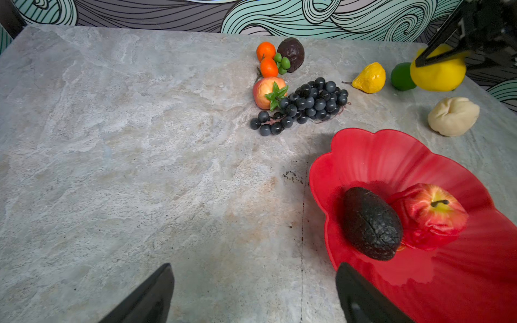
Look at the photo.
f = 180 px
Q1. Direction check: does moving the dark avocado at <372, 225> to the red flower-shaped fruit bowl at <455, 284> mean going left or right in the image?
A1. right

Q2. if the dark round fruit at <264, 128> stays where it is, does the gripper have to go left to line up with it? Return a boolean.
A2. false

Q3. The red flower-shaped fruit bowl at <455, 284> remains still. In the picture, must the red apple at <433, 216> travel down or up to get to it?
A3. down

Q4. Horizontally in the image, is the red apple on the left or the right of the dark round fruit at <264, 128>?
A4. right

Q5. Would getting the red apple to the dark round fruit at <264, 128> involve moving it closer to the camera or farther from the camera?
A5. farther

